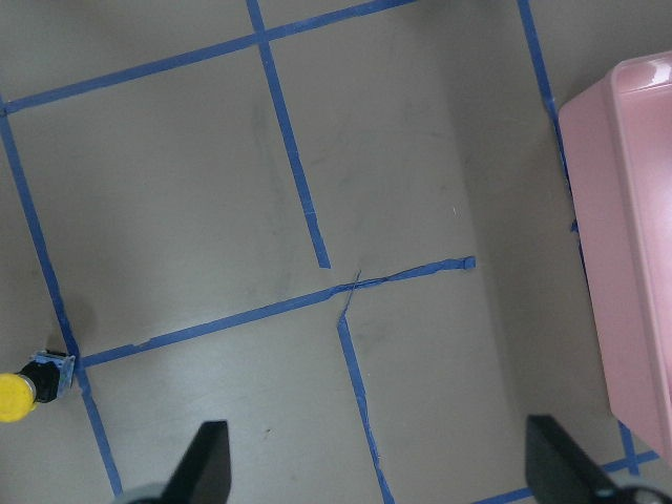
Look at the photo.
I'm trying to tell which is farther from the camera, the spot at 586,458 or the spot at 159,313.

The spot at 159,313

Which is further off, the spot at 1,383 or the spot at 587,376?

The spot at 587,376

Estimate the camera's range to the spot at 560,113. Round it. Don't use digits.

Forty-three centimetres

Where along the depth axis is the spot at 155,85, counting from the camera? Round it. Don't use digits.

Forty-three centimetres

